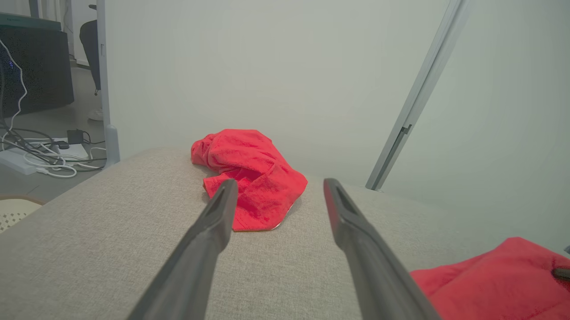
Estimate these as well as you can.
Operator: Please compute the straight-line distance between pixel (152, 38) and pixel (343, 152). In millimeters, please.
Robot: About 713mm
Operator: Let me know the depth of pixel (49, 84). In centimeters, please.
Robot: About 135.5cm
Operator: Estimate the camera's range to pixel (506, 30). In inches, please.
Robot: About 23.2in
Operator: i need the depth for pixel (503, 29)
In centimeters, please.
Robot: About 58.9cm
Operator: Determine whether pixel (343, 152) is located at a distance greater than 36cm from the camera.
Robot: Yes
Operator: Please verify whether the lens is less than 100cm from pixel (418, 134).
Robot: Yes
